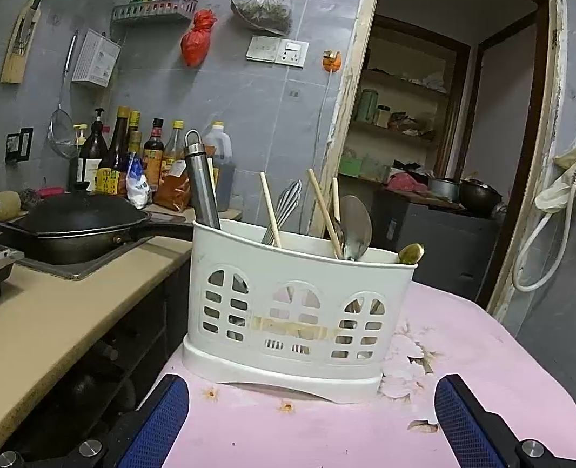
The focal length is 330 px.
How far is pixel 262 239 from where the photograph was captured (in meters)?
0.299

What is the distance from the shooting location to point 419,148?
2161 mm

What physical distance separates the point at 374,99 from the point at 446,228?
1193 millimetres

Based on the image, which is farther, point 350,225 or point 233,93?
point 233,93

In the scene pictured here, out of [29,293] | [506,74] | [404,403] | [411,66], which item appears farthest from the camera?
[411,66]

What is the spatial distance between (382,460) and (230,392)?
0.133 meters

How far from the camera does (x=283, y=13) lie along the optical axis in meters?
0.793

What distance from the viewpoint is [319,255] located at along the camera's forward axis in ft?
0.991

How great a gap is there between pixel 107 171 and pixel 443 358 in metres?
0.841

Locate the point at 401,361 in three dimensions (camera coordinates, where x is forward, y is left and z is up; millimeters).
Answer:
(334, -127, -139)

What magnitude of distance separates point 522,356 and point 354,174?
177.0 centimetres

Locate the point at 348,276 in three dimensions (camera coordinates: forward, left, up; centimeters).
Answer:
(23.5, -4.4, -3.1)

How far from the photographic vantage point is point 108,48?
74.9 cm

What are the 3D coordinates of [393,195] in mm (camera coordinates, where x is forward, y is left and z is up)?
(1494, -488, 190)

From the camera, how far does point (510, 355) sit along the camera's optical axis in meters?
0.380

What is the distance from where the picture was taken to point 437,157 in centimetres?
206.3

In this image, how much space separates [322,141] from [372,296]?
76.9 centimetres

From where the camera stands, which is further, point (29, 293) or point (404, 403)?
point (29, 293)

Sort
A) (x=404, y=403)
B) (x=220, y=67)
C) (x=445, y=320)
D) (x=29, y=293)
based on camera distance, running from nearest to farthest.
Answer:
(x=404, y=403) → (x=29, y=293) → (x=445, y=320) → (x=220, y=67)

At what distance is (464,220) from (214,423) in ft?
4.575

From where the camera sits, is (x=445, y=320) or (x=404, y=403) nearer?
(x=404, y=403)

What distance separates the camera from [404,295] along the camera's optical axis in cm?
25.6

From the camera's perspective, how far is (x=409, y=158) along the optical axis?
7.160 ft
